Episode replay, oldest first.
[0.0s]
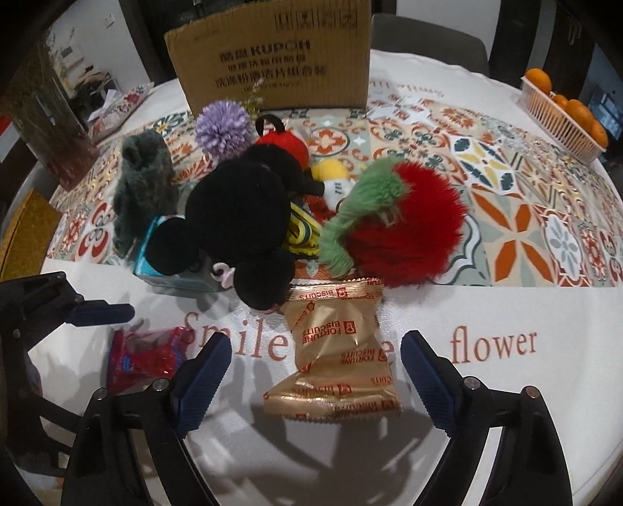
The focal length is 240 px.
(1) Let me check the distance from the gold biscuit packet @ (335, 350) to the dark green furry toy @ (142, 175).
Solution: Around 18.5 centimeters
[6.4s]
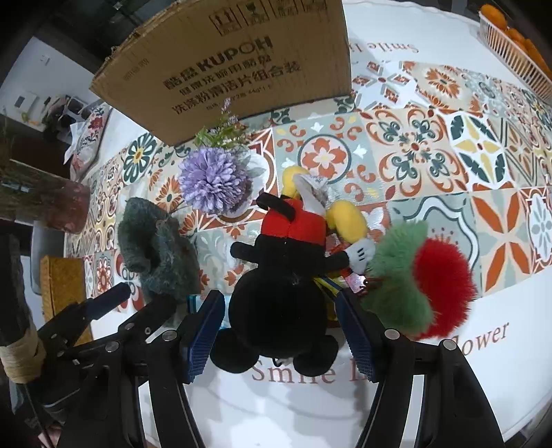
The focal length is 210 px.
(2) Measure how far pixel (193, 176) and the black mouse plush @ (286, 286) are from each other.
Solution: Around 11.1 centimeters
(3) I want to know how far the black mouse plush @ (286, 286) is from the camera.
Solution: Around 11.8 centimeters
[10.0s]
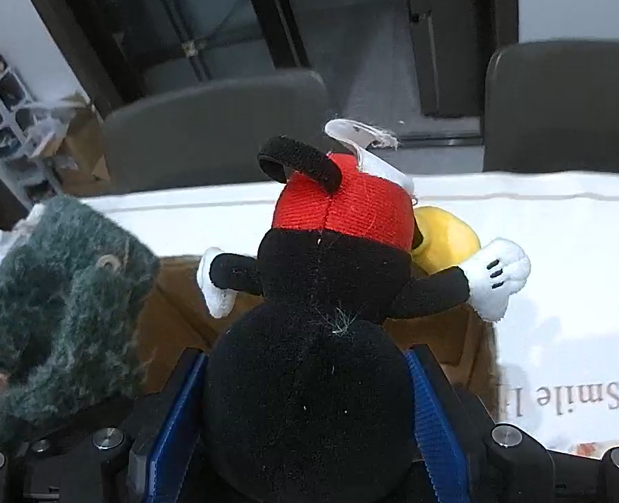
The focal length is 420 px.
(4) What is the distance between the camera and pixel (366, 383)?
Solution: Around 10.1 centimeters
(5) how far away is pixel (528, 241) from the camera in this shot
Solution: Around 38.4 centimeters
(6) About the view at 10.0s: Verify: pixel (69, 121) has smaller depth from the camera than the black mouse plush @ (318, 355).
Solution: Nope
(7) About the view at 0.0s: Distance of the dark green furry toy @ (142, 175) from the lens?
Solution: Around 14.1 centimeters
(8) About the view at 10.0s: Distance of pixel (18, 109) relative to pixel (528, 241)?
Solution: Around 181.9 centimeters
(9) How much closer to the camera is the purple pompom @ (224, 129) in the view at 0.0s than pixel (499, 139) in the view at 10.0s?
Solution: 27.9 centimeters
